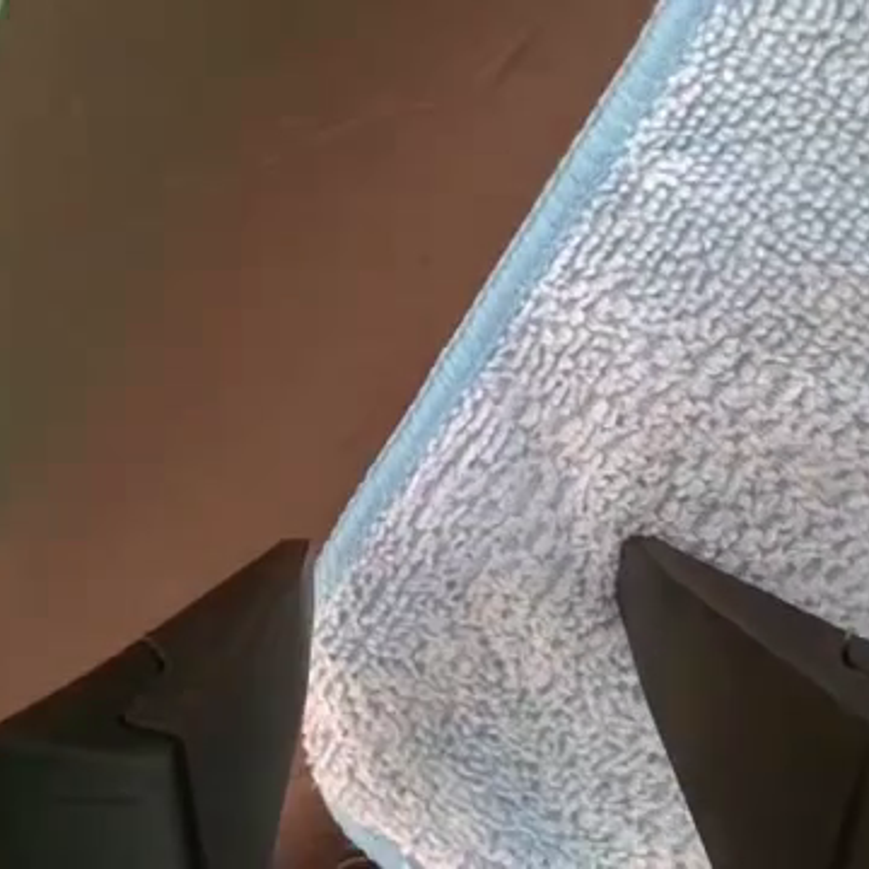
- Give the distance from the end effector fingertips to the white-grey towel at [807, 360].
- ~2.0 in.
